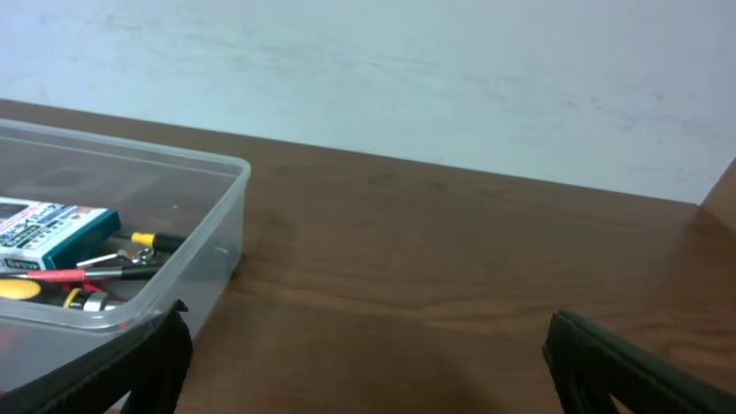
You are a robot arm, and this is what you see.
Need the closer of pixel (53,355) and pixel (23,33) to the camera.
pixel (53,355)

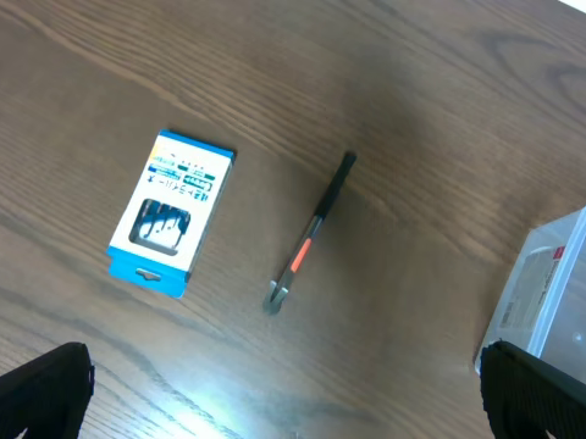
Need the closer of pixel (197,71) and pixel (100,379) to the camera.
pixel (100,379)

